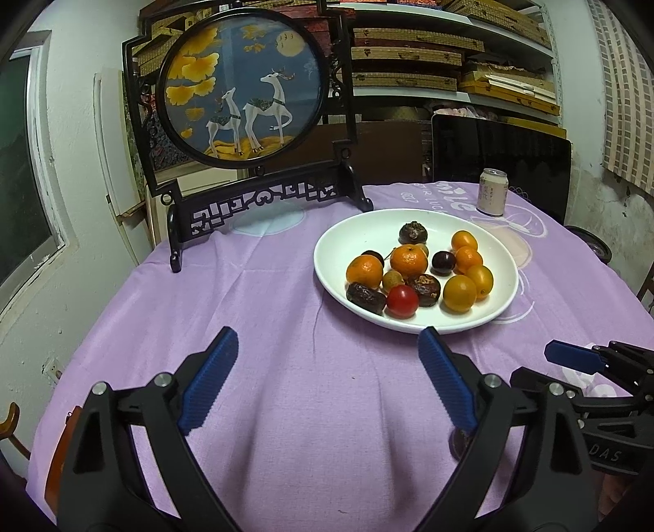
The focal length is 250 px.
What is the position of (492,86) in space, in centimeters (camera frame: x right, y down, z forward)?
(80.9, -84.5, 80.3)

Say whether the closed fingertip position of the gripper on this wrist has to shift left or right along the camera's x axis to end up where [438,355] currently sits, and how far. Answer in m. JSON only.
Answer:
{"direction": "right", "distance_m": 0.045}

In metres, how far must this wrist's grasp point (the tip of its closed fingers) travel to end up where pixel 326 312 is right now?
0.134

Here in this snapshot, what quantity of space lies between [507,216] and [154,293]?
26.34 inches

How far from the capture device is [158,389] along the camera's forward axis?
0.061 m

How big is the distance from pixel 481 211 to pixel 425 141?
0.740 m

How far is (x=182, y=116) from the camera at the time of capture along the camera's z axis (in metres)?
0.312

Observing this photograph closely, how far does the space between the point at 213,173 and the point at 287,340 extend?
1109mm

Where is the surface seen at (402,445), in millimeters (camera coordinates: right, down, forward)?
(54, 134, 139)

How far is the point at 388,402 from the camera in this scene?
0.562ft

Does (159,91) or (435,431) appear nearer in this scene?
(435,431)

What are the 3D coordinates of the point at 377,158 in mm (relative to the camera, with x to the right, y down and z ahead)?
(232, -467, 1089)

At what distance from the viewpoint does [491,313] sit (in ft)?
0.638

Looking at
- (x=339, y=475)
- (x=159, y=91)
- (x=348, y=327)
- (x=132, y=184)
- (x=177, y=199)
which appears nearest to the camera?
(x=339, y=475)

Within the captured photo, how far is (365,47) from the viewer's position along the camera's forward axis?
814mm

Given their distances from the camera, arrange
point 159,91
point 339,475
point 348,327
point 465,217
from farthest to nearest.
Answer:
point 465,217, point 159,91, point 348,327, point 339,475

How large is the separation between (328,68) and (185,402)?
0.508 metres

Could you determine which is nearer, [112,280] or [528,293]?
[528,293]

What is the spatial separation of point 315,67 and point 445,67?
3.186 feet

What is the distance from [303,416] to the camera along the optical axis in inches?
6.56

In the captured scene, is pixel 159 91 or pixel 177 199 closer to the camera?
pixel 159 91

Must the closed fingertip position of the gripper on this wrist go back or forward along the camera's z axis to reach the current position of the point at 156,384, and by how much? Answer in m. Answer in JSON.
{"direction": "back", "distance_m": 0.067}

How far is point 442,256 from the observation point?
0.280 metres

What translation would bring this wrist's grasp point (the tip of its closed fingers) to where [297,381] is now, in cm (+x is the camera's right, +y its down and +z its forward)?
(-2.5, 6.8, 6.4)

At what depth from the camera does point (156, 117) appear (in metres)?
0.299

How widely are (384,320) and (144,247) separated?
1.505 meters

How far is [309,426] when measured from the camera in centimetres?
15.9
